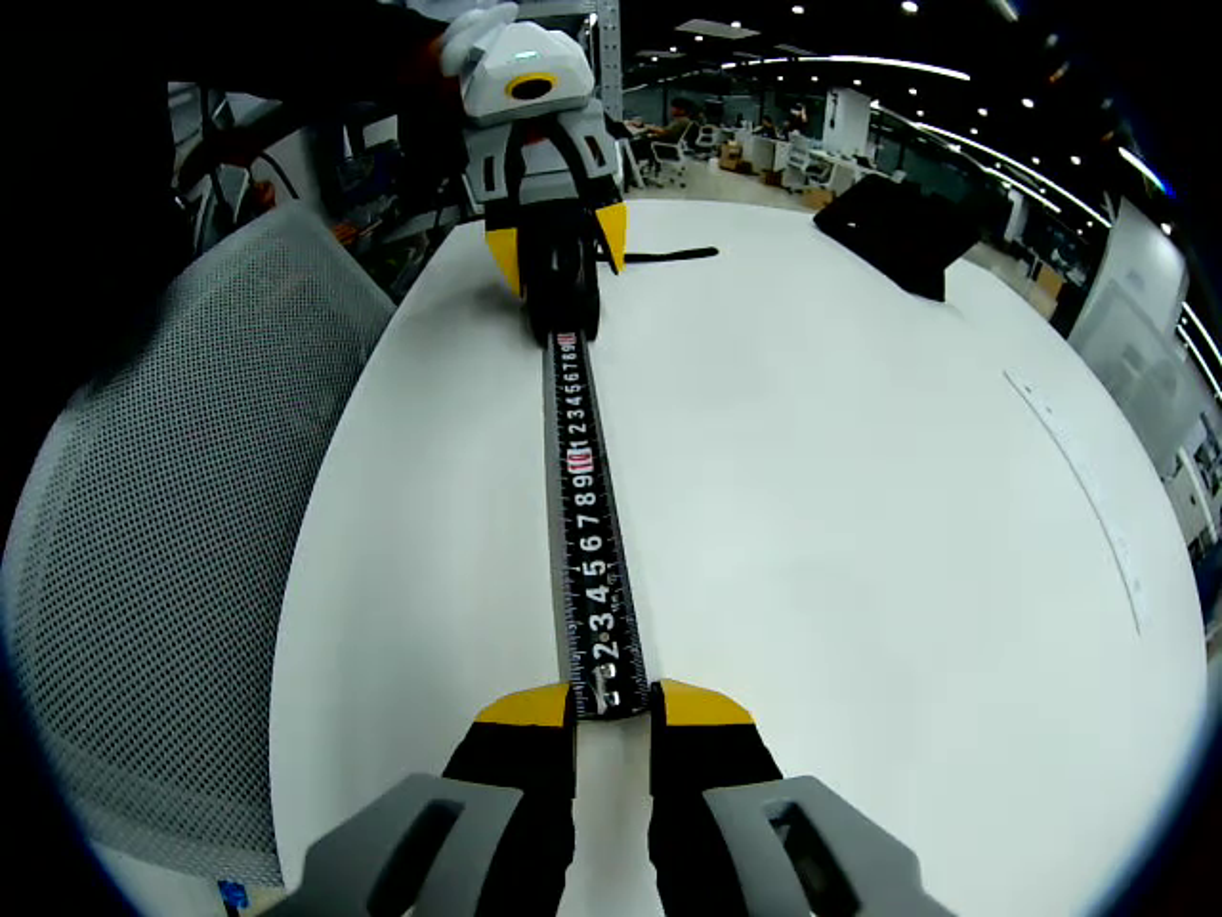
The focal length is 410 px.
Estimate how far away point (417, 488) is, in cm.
18.5
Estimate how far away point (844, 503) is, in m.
0.171
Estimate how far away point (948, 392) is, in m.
0.216
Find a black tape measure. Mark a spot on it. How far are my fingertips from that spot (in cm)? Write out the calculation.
Where the fingertips would meet: at (627, 669), depth ≈ 12.5 cm
Black tape measure: at (608, 679), depth ≈ 11.7 cm
Forward = object depth - fingertip depth = 11.7 - 12.5 = -0.8 cm
Right of the fingertips ≈ -0.6 cm
Down from the fingertips ≈ -0.1 cm
Straight-line distance = √(forward² + right² + down²) = √((-0.8)² + (-0.6)² + (-0.1)²) = 1.0 cm
